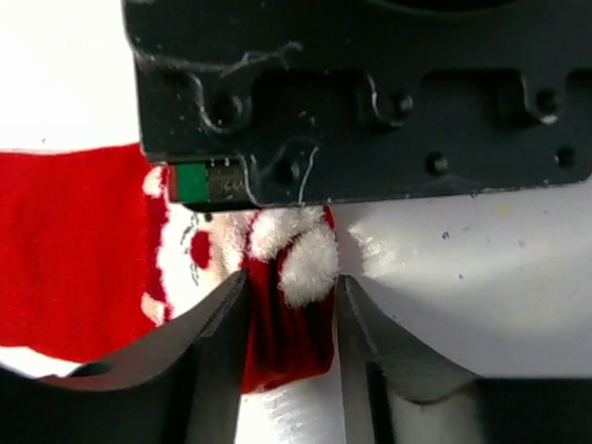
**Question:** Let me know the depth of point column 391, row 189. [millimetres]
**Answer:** ~64 millimetres

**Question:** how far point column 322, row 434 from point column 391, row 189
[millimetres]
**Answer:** ~115 millimetres

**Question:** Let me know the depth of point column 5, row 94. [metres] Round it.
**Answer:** ~0.21 metres

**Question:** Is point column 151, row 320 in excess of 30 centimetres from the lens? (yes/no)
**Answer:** No

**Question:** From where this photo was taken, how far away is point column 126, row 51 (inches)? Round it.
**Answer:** ~8 inches

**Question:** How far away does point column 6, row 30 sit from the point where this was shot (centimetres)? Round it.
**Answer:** ~22 centimetres

